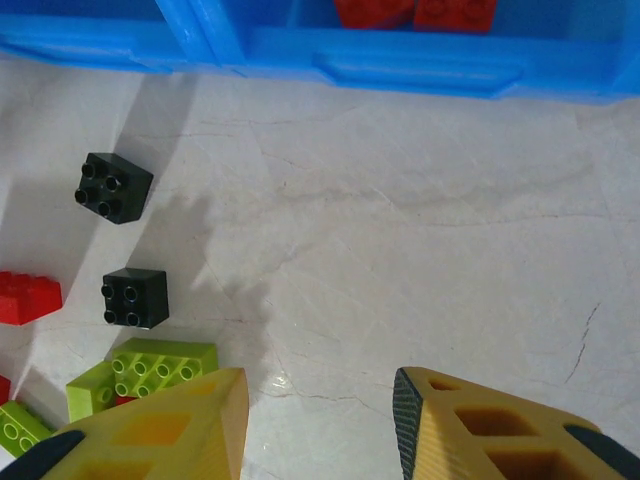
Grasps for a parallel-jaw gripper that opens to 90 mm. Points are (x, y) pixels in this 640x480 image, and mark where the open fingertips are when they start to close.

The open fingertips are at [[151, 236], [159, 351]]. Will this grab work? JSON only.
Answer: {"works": false, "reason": "blocked"}

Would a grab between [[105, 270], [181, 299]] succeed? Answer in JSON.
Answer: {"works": true}

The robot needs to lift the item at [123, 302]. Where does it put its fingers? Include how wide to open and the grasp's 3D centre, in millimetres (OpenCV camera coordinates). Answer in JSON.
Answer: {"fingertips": [[101, 309], [187, 277]], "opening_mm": 71, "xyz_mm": [-109, 33, 247]}

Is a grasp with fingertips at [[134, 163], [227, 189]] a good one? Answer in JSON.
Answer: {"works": false, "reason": "finger_hits_object"}

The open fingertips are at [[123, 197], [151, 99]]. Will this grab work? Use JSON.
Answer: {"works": false, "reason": "finger_hits_object"}

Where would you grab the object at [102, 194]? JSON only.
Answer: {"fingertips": [[82, 160], [159, 211]]}

